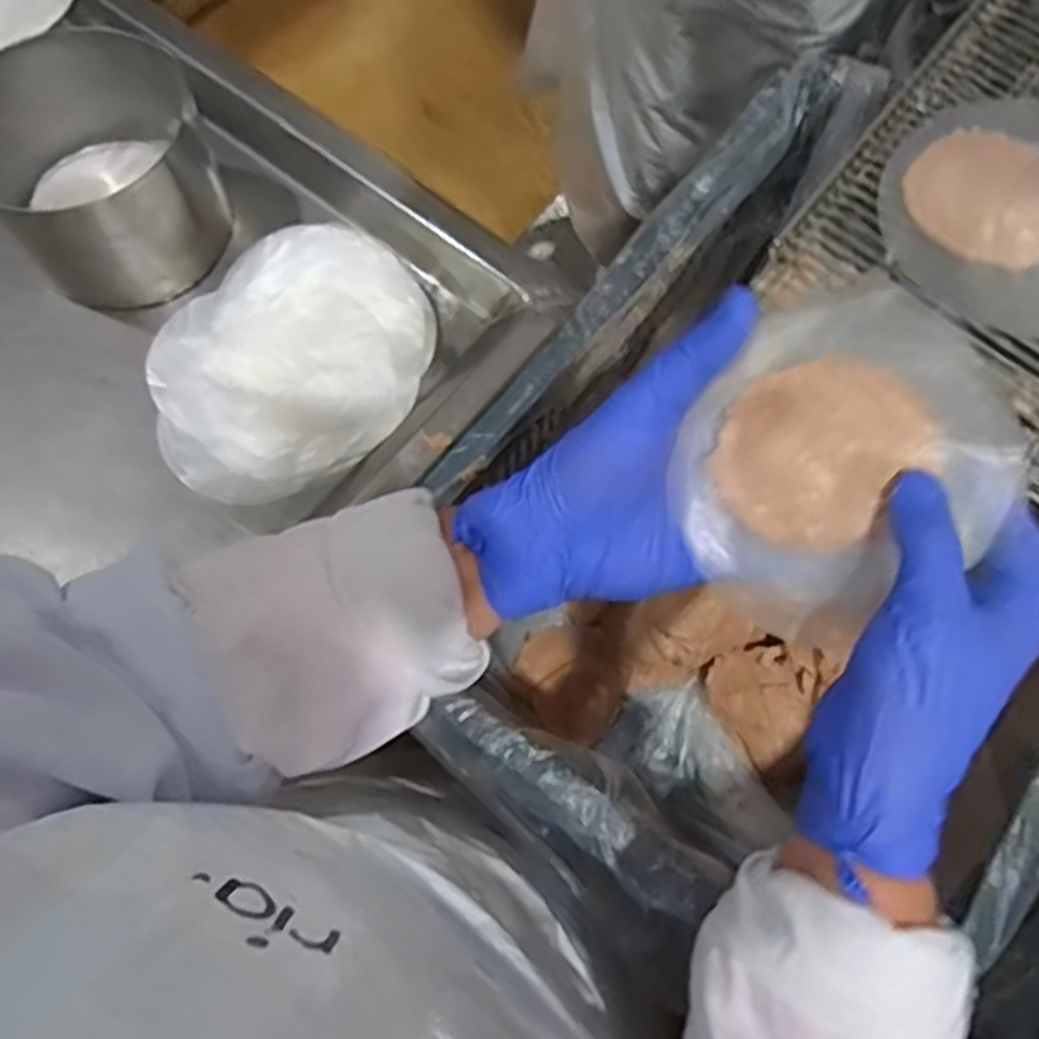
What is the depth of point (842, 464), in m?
0.319
